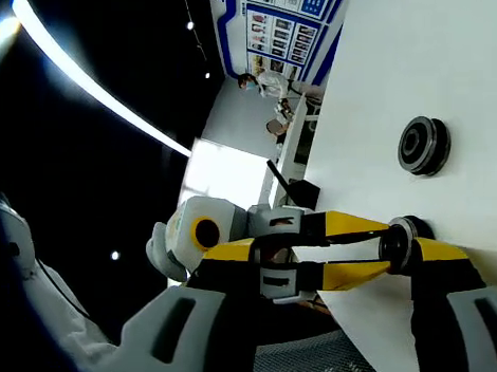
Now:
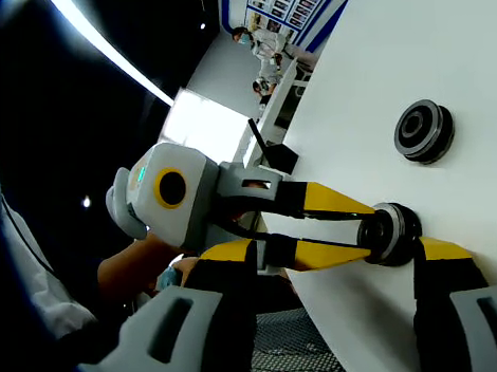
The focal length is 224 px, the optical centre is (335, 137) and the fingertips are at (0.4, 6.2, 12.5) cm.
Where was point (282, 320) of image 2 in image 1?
[322, 343]
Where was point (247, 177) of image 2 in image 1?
[273, 217]
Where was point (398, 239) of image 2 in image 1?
[412, 247]
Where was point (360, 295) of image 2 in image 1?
[389, 307]
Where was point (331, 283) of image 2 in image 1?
[363, 301]
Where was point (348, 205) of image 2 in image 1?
[364, 225]
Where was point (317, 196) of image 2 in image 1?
[336, 222]
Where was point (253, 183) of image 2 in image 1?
[279, 221]
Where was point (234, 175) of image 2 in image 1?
[261, 218]
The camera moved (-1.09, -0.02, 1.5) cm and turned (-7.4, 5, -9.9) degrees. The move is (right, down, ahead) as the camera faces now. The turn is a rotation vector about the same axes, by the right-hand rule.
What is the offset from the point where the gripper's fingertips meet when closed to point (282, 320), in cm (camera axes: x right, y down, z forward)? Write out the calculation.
Same point in image 1: (322, 343)
Lens distortion: too large to triangulate
Estimated depth ≈ 17.2 cm
Right of the camera ≈ -5.5 cm
Down from the camera ≈ 19.3 cm
Offset = (right, down, depth) - fingertips = (-5.5, 19.3, 17.2) - (0.4, 6.2, 12.5) = (-5.9, 13.1, 4.7) cm
Between the fingers? no
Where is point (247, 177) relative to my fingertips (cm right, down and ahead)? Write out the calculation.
Same point in image 1: (273, 217)
Lens distortion: small
Corrected for the turn = (273, 217) rotated by (7.4, -5, 9.9) degrees = (243, 174)
Shift in x = 243 - 247 = -4 px, too small to triangulate
Estimated depth ≈ 16.1 cm
Right of the camera ≈ -6.7 cm
Down from the camera ≈ 3.0 cm
Offset = (right, down, depth) - fingertips = (-6.7, 3.0, 16.1) - (0.4, 6.2, 12.5) = (-7.1, -3.2, 3.6) cm
Between the fingers? no
